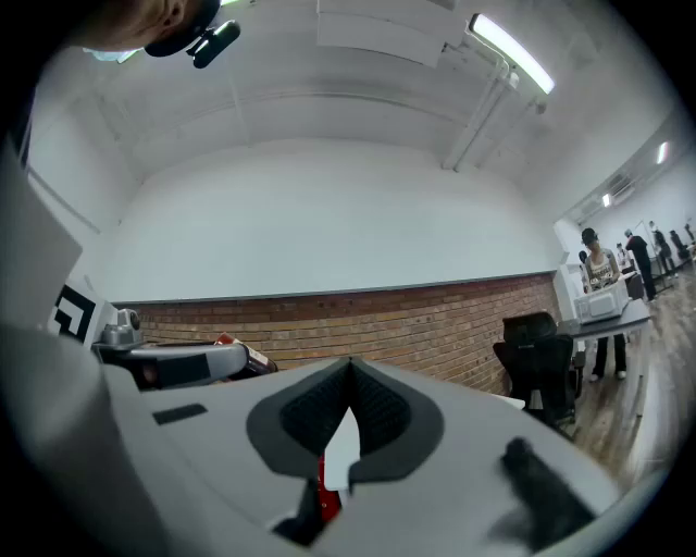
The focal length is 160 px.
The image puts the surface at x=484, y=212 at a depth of 1423mm.
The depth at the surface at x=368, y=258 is 1039mm.
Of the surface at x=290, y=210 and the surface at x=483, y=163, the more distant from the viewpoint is the surface at x=483, y=163.
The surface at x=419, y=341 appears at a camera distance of 1032mm.
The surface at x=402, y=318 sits 1075mm from the camera.
